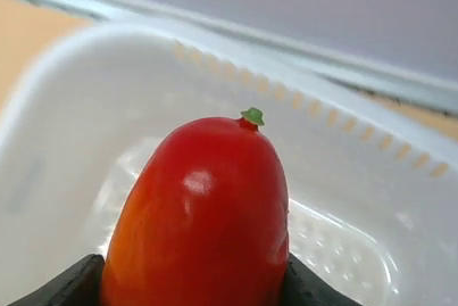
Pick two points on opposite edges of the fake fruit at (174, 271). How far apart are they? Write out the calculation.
Real size ≈ 4.7 cm
Edges: (106, 260), (279, 289)
Apparent size = sqrt((279 - 106)^2 + (289 - 260)^2) = 175 px
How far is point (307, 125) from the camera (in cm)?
28.5
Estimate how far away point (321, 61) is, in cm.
41.2
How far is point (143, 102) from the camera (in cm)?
33.8
